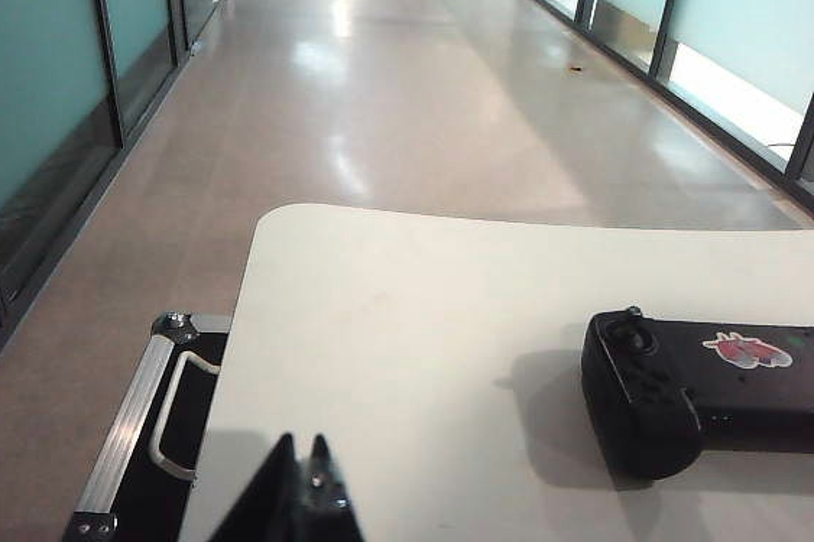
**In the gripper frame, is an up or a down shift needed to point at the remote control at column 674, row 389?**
In the end effector's frame, the vertical direction toward the remote control at column 674, row 389 is down.

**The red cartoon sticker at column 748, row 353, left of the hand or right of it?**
Right, judging by the image.

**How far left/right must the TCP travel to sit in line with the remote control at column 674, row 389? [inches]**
Roughly 7.0 inches right.

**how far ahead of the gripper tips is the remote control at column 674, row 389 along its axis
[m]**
Roughly 0.204 meters ahead of the tips.

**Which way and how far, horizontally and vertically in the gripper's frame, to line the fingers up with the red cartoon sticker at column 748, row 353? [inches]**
Move the gripper 9.7 inches right and 8.0 inches down.

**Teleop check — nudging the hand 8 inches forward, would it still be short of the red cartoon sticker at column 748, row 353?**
Yes

